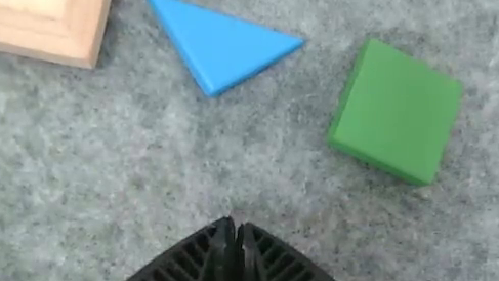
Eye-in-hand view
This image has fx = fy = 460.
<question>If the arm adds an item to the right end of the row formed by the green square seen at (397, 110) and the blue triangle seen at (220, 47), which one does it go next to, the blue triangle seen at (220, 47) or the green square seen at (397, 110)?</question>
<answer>the green square</answer>
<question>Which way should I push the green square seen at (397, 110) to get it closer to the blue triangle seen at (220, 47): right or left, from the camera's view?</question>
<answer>left</answer>
